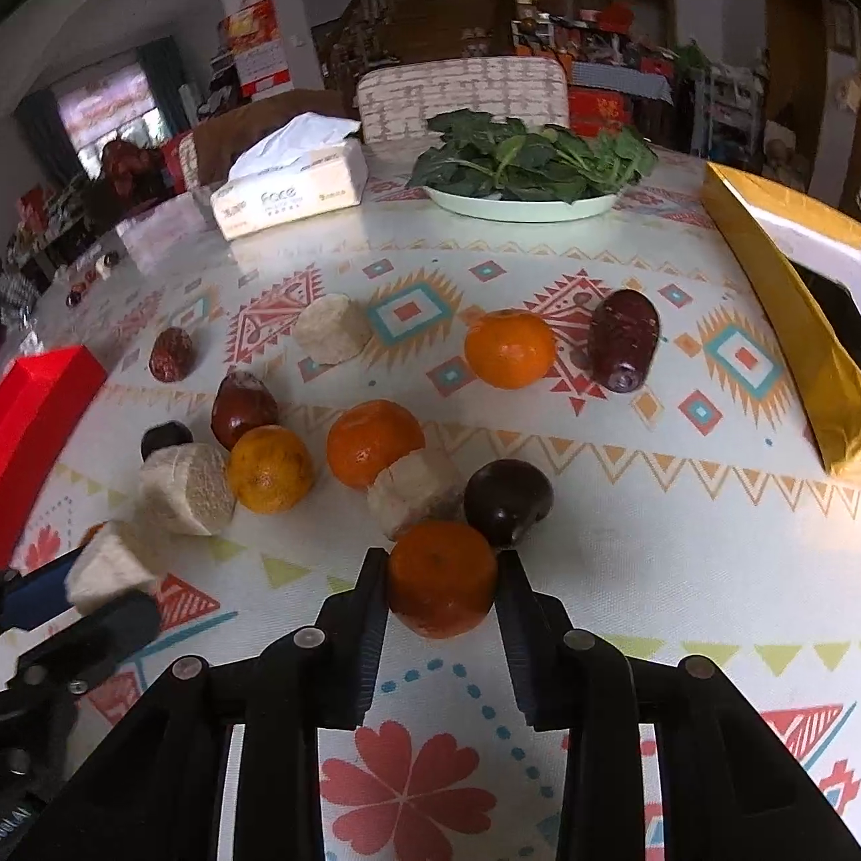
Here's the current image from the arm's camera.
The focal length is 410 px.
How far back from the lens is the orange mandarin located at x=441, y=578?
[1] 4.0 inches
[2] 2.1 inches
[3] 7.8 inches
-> 1
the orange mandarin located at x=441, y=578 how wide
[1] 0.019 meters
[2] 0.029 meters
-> 2
